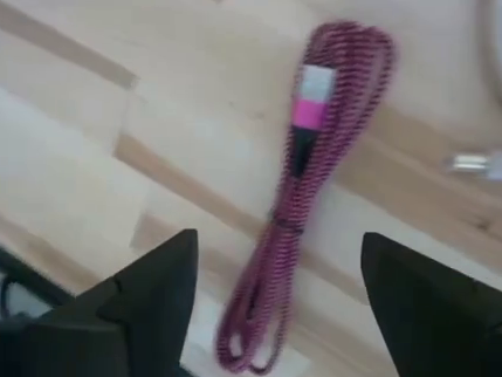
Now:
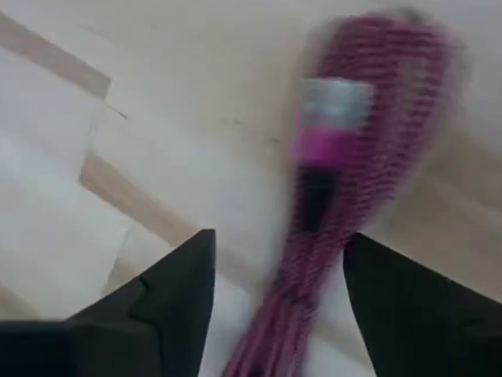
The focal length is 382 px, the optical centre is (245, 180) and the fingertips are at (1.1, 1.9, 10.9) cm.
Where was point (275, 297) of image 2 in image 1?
[270, 237]
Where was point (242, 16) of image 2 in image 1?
[238, 31]
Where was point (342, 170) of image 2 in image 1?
[319, 129]
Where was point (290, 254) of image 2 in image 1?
[283, 198]
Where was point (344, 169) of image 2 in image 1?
[321, 128]
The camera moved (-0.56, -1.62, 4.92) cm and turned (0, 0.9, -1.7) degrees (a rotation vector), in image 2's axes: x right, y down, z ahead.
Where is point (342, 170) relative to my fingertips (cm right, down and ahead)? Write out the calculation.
Match in image 1: (319, 129)
Lens distortion: small
Corrected for the turn = (319, 129) rotated by (0, -0.9, 1.7) degrees = (314, 131)
Disparity in y = 131 - 170 = -39 px
Pixels from centre = 131 - 180 = -49 px
Depth = (focal length · move down - pixels from centre · move ahead) / disparity = (382 · (-1.62) - (-49) · 4.92) / (-39) = (-618.84 - (-241.08)) / (-39) = -377.76 / (-39) = 9.7 cm
Right of the camera = (x - centre x) · depth / focal length = (342 - 245) · 9.7 / 382 = 2.5 cm
Down from the camera = (y - centre y) · depth / focal length = (170 - 180) · 9.7 / 382 = -0.3 cm
From the fingertips = (right, down, depth) - fingertips = (2.5, -0.3, 9.7) - (1.1, 1.9, 10.9) = (1.4, -2.2, -1.2) cm
Between the fingers? no
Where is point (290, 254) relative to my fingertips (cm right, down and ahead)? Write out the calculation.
Match in image 1: (283, 198)
Lens distortion: small
Corrected for the turn = (283, 198) rotated by (0, -0.9, 1.7) degrees = (276, 199)
Disparity in y = 199 - 254 = -55 px
Pixels from centre = 199 - 180 = 19 px
Depth = (focal length · move down - pixels from centre · move ahead) / disparity = (382 · (-1.62) - 19 · 4.92) / (-55) = (-618.84 - 93.48) / (-55) = -712.32 / (-55) = 13.0 cm
Right of the camera = (x - centre x) · depth / focal length = (290 - 245) · 13.0 / 382 = 1.5 cm
Down from the camera = (y - centre y) · depth / focal length = (254 - 180) · 13.0 / 382 = 2.5 cm
From the fingertips = (right, down, depth) - fingertips = (1.5, 2.5, 13.0) - (1.1, 1.9, 10.9) = (0.4, 0.6, 2.1) cm
Between the fingers? no
